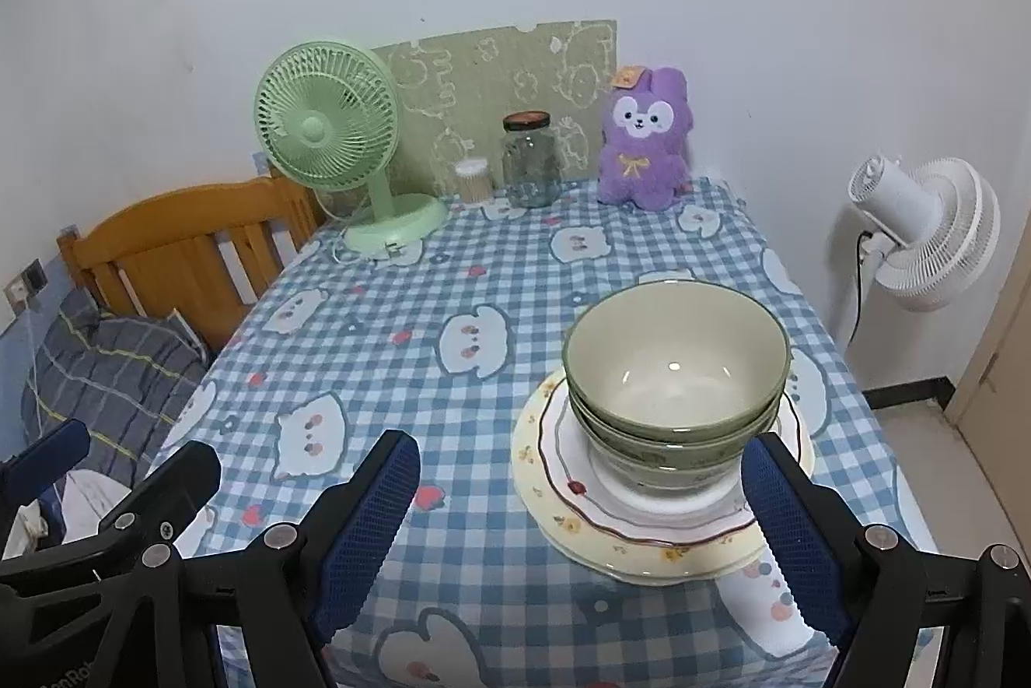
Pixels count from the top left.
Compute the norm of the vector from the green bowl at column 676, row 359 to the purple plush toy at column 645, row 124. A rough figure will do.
About 47 cm
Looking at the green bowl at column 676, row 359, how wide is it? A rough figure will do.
About 12 cm
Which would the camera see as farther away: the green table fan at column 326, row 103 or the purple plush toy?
The purple plush toy
